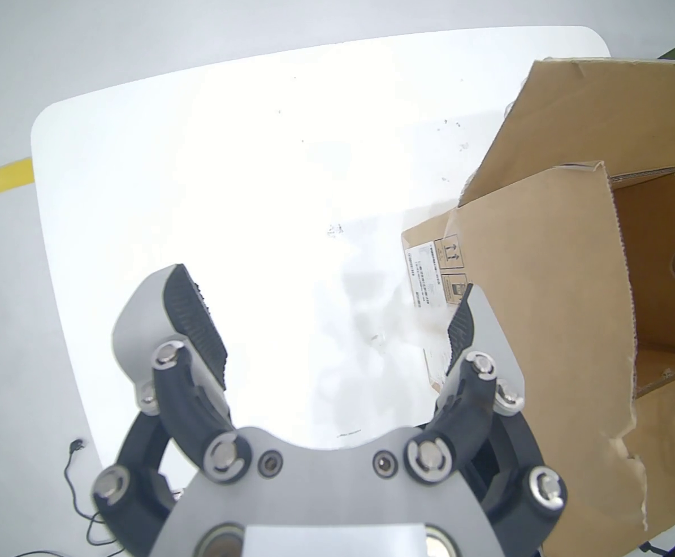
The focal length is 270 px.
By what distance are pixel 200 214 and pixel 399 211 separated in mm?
265

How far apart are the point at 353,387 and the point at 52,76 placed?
64.6cm

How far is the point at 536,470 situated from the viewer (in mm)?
69

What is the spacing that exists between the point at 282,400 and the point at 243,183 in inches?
11.26

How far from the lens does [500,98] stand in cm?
39.2

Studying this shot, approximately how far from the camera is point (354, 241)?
1.175 ft

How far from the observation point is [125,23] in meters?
0.366

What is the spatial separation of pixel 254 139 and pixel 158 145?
132 mm

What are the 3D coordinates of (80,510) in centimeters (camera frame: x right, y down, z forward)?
(-36.9, 33.5, 33.9)

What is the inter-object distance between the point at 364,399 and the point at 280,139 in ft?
1.192

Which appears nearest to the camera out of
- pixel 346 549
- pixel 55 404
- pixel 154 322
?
pixel 346 549

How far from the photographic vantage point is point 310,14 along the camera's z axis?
0.371 meters

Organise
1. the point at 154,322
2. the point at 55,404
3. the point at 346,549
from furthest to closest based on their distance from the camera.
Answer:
the point at 55,404, the point at 154,322, the point at 346,549

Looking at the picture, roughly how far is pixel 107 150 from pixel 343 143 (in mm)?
327

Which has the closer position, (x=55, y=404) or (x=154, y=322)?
(x=154, y=322)

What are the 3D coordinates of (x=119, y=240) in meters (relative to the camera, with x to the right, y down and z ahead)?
(-0.288, -0.050, 0.337)

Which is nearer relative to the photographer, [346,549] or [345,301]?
[346,549]

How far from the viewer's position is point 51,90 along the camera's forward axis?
34.7 cm

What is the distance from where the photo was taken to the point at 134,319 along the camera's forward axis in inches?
3.34

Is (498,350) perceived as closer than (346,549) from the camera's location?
No

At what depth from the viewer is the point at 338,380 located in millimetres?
337

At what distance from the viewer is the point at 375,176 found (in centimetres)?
36.9

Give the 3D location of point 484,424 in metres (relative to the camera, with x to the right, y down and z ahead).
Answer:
(0.039, 0.039, 0.071)
